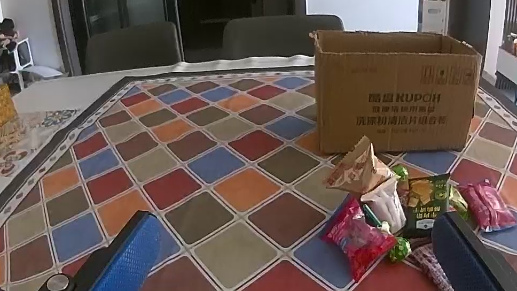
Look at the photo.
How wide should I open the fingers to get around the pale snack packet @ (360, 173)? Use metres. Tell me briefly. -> In reality, the pale snack packet @ (360, 173) is 0.053 m wide.
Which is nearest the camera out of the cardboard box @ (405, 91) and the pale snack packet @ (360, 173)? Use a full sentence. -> Checking the cardboard box @ (405, 91) against the pale snack packet @ (360, 173), the one with less depth is the pale snack packet.
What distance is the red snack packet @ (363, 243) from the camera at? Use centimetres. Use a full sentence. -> The range from the camera to the red snack packet @ (363, 243) is 28.6 cm.
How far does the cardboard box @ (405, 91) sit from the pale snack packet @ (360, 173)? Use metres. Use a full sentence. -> In the real scene, the pale snack packet @ (360, 173) and the cardboard box @ (405, 91) are separated by 0.154 m, point to point.
